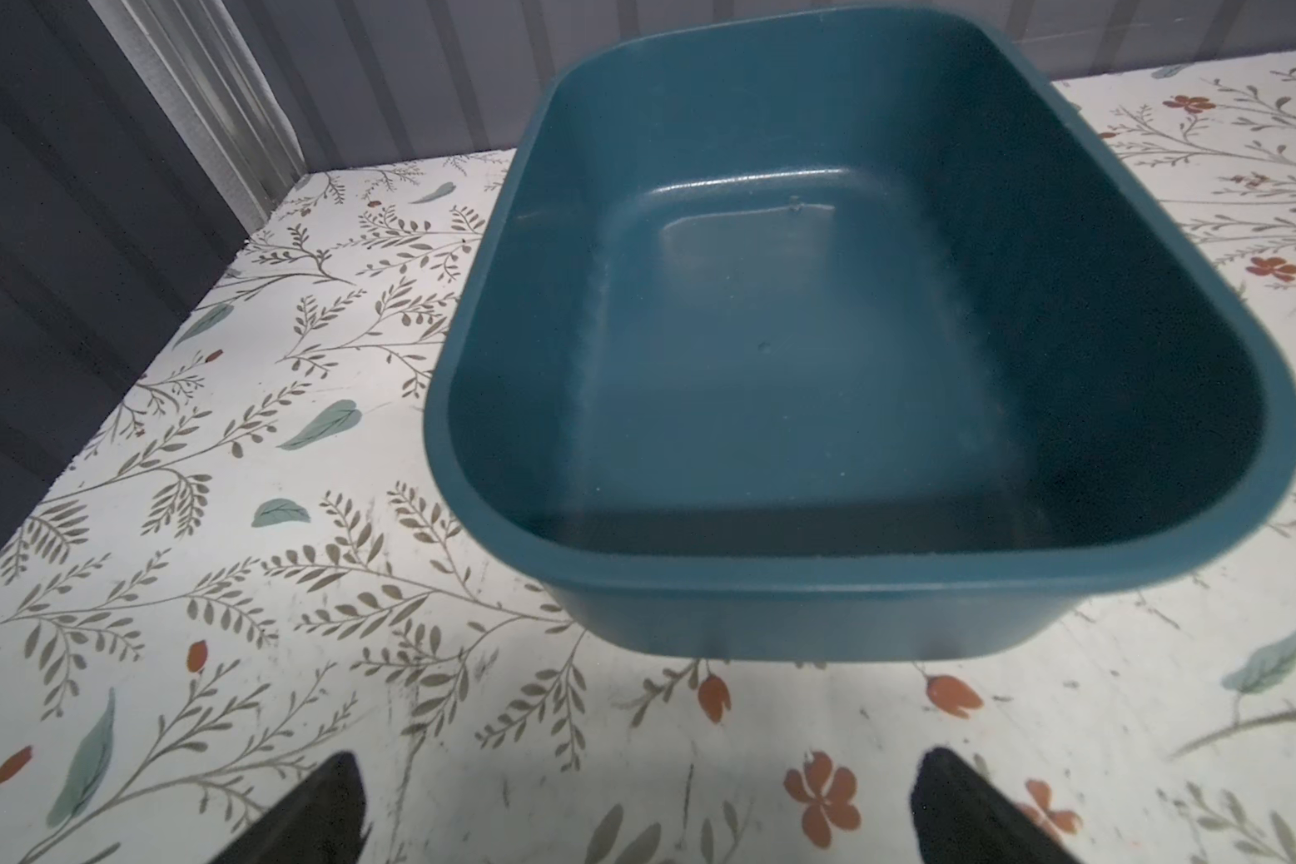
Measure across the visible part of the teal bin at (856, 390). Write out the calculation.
Real size ≈ 16.3 cm
Opposite edges: (449, 339), (1261, 328)
Apparent size = √((1261 - 449)² + (339 - 328)²) = 812 px
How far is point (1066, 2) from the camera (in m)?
0.320
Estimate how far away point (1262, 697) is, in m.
0.126
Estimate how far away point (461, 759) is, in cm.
14.2
